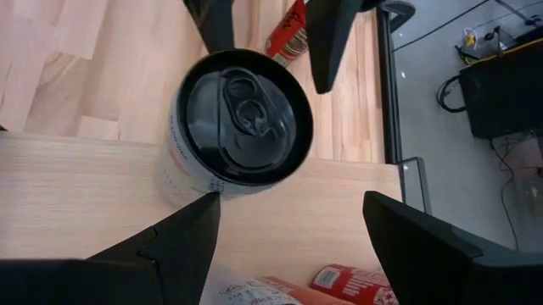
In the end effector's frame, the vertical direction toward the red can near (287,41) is up.
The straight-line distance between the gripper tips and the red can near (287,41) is 37.8cm.
